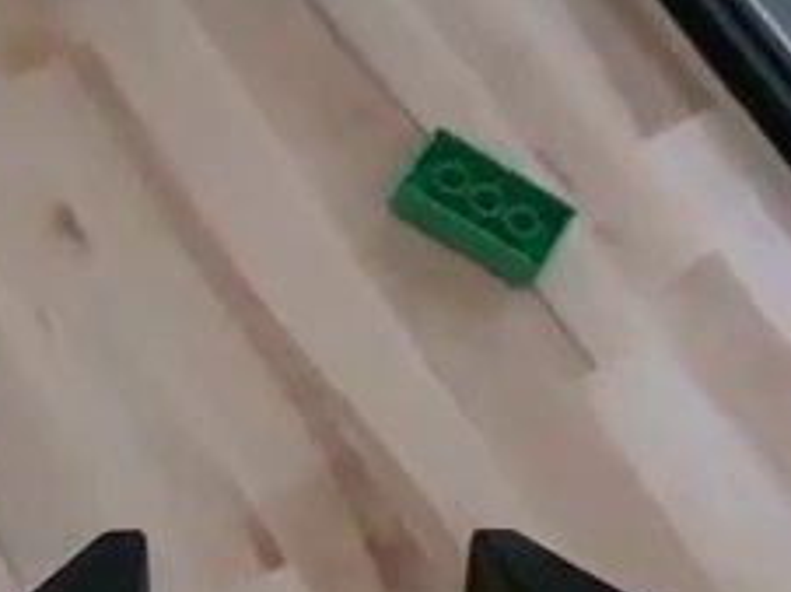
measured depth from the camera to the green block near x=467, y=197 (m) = 0.436
